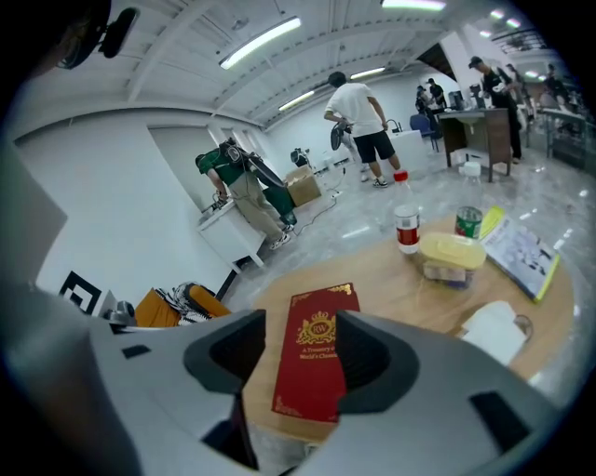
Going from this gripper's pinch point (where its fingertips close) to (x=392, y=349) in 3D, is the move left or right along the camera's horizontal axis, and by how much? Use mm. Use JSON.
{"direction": "right", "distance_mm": 50}

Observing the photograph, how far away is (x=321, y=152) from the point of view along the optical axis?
451.6 centimetres

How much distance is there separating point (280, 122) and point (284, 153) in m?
1.134

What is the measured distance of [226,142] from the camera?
3.687ft

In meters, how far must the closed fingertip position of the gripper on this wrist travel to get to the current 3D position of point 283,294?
0.387

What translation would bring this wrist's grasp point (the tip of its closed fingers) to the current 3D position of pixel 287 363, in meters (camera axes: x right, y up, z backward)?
(-0.019, -0.198, -0.122)

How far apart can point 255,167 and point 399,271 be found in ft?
4.674

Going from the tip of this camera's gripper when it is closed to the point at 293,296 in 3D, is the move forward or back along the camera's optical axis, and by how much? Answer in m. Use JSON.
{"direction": "forward", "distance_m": 0.264}

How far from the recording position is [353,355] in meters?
0.077

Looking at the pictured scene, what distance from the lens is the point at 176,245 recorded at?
1182 millimetres

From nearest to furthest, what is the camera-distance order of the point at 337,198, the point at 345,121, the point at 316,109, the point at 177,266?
the point at 177,266 < the point at 345,121 < the point at 337,198 < the point at 316,109

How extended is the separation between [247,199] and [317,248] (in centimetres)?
90.7

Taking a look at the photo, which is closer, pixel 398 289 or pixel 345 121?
pixel 398 289

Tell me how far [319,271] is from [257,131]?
5.330 metres

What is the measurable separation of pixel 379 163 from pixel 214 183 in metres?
2.106

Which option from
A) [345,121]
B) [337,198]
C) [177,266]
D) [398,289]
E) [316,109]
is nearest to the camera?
[398,289]

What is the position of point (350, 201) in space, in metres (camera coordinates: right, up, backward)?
(0.709, 0.547, -1.881)

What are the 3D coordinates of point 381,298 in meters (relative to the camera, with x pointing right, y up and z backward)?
(0.192, -0.140, -0.293)

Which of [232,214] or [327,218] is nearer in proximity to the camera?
[232,214]

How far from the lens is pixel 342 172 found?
3.494 metres

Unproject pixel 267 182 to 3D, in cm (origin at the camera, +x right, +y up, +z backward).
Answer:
(-33.2, 58.6, -135.6)

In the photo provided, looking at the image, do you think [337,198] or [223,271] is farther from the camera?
[337,198]

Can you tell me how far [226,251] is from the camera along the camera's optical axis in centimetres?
159.8

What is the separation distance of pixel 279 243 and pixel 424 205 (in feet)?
5.448

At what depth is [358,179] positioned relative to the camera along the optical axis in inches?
96.87

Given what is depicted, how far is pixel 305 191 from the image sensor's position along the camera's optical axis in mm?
2679

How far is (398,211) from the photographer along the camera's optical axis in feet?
0.983
